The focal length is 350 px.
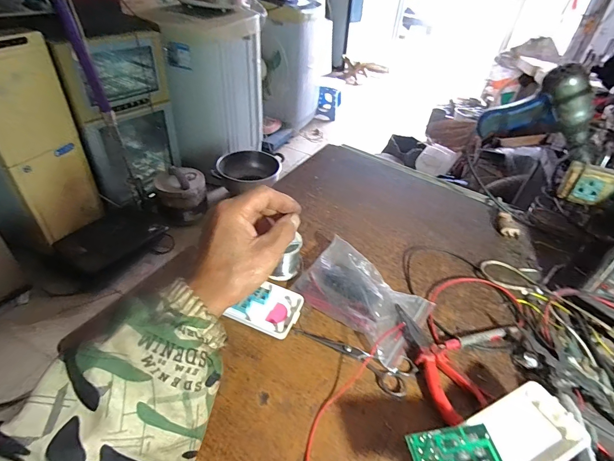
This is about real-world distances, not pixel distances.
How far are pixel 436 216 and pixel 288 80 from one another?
1963 mm

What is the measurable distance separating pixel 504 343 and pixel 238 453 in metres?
0.330

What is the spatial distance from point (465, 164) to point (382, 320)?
6.226ft

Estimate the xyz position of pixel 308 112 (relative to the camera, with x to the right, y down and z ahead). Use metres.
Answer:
(0.014, -0.900, 2.667)

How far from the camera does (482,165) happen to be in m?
1.936

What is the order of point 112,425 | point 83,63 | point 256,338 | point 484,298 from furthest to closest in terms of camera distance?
point 83,63
point 484,298
point 256,338
point 112,425

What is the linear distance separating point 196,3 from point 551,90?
1648 millimetres

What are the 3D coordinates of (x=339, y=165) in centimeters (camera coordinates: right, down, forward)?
(6.6, -13.0, 70.0)

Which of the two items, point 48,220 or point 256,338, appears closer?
point 256,338

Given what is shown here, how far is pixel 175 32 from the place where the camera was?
1.494 m

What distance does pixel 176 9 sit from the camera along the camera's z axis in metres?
1.571

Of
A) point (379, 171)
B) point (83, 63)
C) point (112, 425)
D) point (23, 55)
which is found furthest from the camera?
point (83, 63)

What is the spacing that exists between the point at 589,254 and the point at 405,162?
1628 millimetres

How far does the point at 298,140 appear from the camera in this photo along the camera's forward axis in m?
2.552

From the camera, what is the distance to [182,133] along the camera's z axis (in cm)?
173.6

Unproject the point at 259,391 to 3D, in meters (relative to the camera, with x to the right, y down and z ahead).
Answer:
(-0.047, 0.162, 0.355)

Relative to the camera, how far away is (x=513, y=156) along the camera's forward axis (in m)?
1.769

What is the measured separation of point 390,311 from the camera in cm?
42.7

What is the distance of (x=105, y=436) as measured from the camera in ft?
0.859

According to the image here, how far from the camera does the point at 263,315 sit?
0.414 m

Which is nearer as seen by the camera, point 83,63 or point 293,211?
point 293,211

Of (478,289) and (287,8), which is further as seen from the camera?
(287,8)

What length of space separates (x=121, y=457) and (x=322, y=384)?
183mm
